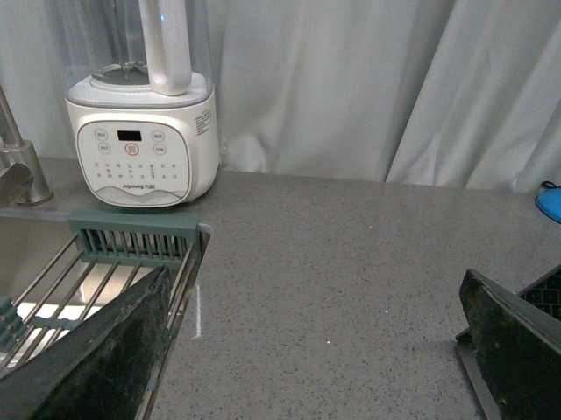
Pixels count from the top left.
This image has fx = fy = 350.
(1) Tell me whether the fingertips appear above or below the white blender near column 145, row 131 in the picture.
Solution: below
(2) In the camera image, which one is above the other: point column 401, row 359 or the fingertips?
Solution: the fingertips
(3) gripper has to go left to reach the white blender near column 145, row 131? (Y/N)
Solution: Y
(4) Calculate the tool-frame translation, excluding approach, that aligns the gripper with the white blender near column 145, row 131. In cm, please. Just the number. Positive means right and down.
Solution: (-19.0, 6.9)
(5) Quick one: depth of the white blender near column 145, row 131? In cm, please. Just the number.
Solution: 46.6
